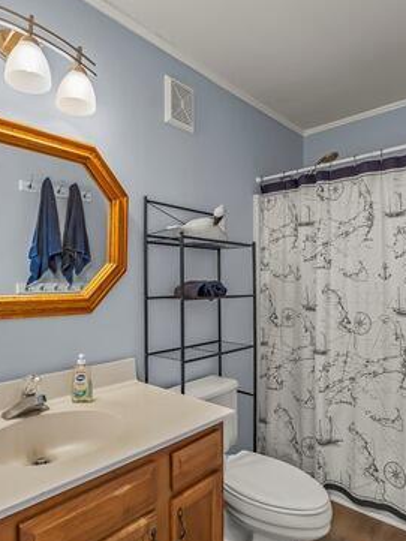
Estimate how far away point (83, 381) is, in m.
1.47
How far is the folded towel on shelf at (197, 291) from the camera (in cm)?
182.4
